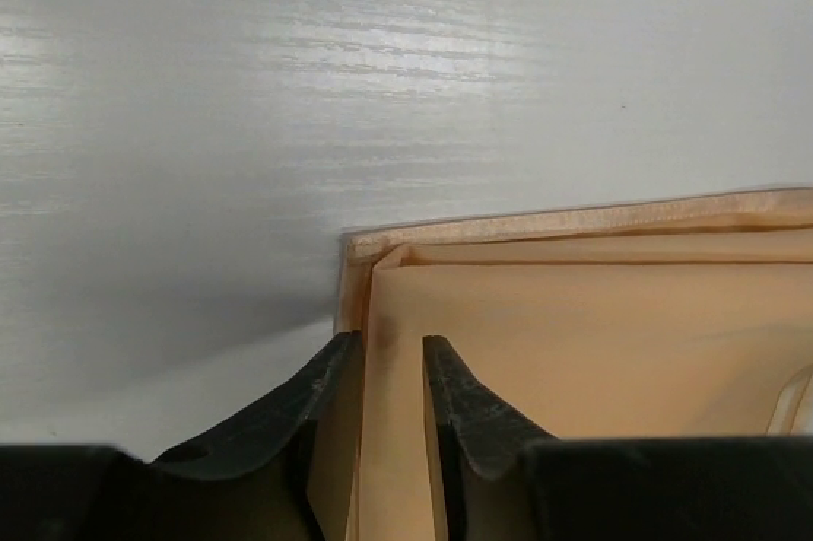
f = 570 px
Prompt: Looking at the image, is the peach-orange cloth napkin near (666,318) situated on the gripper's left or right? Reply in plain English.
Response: Right.

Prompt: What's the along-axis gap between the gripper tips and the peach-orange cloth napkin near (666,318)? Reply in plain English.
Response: 39 mm more.

